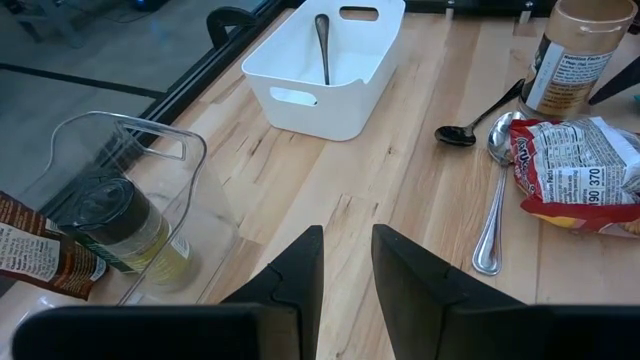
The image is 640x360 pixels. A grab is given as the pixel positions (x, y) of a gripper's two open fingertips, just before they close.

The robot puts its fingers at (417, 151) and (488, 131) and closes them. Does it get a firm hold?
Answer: No

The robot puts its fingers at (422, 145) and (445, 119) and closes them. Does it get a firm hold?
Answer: No

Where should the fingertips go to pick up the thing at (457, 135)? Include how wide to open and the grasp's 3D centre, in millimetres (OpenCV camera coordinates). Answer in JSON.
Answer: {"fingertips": [[443, 157], [461, 125]], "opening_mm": 55, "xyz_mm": [140, -46, 347]}

